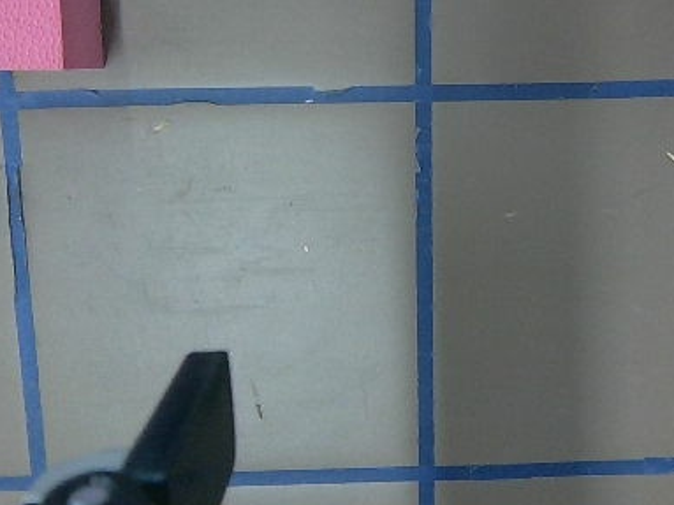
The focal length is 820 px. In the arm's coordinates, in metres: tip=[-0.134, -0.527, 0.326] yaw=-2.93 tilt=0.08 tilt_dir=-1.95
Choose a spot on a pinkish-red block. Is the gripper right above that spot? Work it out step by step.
Pinkish-red block: at (20, 11)
Spot straight below the gripper: (425, 154)
Gap right in the picture ≈ -0.202 m
Gap up in the picture ≈ 0.082 m
Picture right, in the arm's axes = (cos(yaw), sin(yaw)) = (cos(-2.93), sin(-2.93)) = (-0.978, -0.210)
Picture up, in the arm's axes = (-sin(yaw), cos(yaw)) = (0.210, -0.978)
Move = gap right · picture right + gap up · picture up = -0.202 · (-0.978, -0.210) + 0.082 · (0.210, -0.978) = (0.215, -0.038) m
Target = tip + move = (-0.134, -0.527) + (0.215, -0.038) = (0.081, -0.565) m
Distance to move = √(0.215² + (-0.038)²) = 0.218 m
Lined up (within 0.02 m)? 0.218 ≥ 0.02, so no
